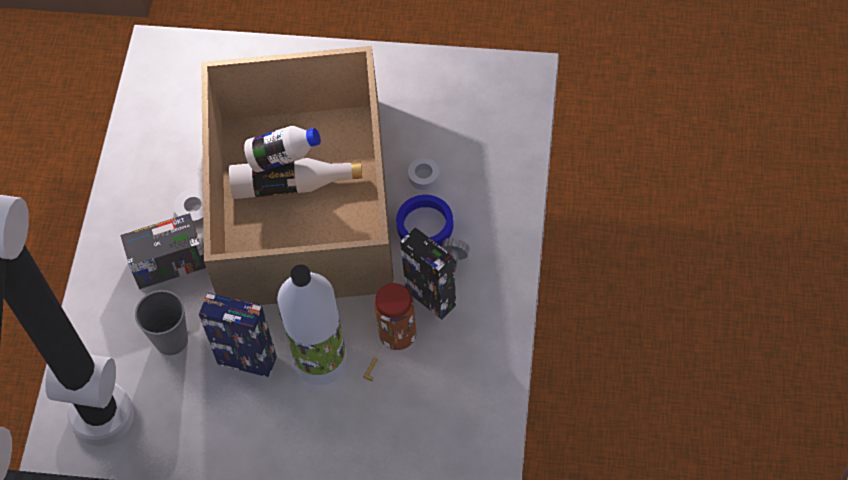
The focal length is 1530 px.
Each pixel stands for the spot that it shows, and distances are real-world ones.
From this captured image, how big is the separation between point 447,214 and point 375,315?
222 millimetres

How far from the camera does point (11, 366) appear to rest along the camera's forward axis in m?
3.367

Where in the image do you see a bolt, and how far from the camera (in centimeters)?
[456,249], 261.7 centimeters

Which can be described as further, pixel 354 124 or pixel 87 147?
pixel 87 147

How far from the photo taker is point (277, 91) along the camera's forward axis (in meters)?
2.749

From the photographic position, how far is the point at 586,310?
3376mm

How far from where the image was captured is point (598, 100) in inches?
143.72

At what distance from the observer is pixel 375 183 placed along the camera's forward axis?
2.729m

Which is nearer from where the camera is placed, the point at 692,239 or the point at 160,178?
the point at 160,178

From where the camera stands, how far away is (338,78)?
8.957ft

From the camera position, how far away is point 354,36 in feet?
12.386

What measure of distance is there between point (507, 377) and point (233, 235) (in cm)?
55.1

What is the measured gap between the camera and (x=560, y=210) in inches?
137.98

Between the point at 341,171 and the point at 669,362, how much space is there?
99.0 centimetres

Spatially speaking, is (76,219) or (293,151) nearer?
(293,151)

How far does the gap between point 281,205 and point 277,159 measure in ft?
0.381

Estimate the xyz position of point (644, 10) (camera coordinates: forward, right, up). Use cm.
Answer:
(377.7, 54.5, 56.7)

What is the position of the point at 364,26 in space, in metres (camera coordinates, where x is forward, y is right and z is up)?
(3.789, -0.148, 0.529)
